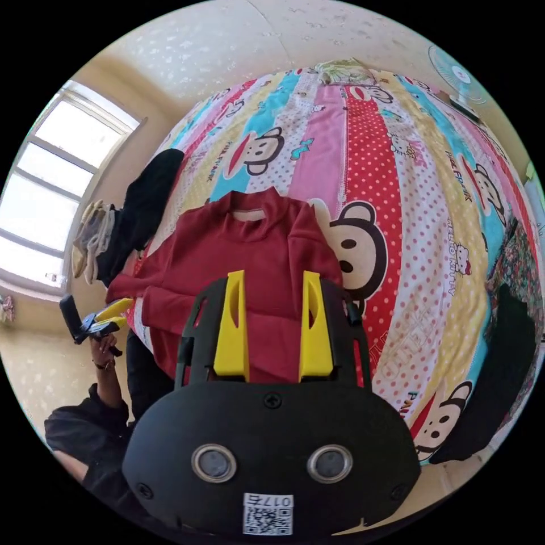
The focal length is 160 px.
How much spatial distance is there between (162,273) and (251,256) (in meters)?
0.276

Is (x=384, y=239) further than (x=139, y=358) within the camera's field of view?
No

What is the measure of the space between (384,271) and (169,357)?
487 millimetres

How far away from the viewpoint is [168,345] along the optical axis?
320 millimetres

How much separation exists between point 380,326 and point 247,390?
0.757 feet

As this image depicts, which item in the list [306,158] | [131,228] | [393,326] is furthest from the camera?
[131,228]

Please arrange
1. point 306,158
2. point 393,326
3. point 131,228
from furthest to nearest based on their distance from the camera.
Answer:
point 131,228 → point 306,158 → point 393,326

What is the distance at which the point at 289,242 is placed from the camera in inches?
9.22

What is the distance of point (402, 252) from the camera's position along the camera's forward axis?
0.199 metres

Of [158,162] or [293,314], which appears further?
[158,162]

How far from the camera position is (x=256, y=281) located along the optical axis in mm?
272

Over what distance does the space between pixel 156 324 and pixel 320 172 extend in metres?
0.493

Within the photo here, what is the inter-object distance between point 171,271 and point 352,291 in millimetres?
403

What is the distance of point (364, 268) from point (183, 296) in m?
0.340

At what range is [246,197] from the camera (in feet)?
1.084

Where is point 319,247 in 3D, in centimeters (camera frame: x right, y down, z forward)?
(7.2, -4.5, 22.2)

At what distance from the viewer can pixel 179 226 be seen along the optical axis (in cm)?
35.6

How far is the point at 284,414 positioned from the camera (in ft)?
0.132

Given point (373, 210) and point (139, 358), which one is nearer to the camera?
point (373, 210)

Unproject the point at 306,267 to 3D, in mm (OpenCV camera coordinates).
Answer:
(51, -15, 221)

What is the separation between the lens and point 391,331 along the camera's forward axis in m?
0.189

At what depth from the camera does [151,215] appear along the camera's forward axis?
0.436m

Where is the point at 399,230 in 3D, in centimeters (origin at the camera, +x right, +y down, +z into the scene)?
(21.4, -7.9, 20.5)
